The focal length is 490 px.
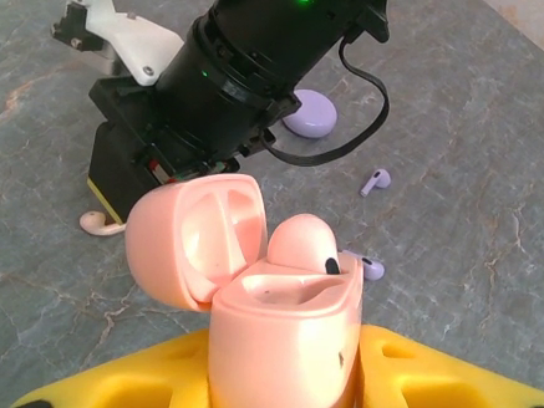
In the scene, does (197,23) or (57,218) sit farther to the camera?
(57,218)

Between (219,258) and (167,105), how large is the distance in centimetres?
17.1

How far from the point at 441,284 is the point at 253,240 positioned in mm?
307

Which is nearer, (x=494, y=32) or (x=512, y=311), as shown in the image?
(x=512, y=311)

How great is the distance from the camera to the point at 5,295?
0.918ft

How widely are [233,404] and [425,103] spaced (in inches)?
18.94

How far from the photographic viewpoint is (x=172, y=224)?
0.233ft

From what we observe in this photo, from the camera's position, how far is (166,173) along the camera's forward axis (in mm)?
238

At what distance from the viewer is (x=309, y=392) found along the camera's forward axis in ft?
0.219

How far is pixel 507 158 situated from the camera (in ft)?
1.600

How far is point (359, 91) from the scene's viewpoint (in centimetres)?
48.2

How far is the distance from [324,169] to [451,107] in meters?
0.196

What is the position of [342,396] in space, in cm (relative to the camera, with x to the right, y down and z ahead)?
(1.0, 2.7, 7.1)

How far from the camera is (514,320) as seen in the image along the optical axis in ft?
1.219

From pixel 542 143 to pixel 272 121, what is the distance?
1.335ft

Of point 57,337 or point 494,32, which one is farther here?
point 494,32

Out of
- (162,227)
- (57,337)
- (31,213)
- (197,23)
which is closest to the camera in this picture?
(162,227)

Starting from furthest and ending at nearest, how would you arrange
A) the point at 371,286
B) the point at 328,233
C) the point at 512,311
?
the point at 512,311 → the point at 371,286 → the point at 328,233

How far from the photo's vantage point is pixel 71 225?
0.314 m

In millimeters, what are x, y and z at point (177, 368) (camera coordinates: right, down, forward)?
(-14, 25, 76)

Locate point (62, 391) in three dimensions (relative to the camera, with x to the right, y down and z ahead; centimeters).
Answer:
(-2.9, 2.6, 7.0)

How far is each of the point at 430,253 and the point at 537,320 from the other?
95 mm

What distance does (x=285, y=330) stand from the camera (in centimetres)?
6.6
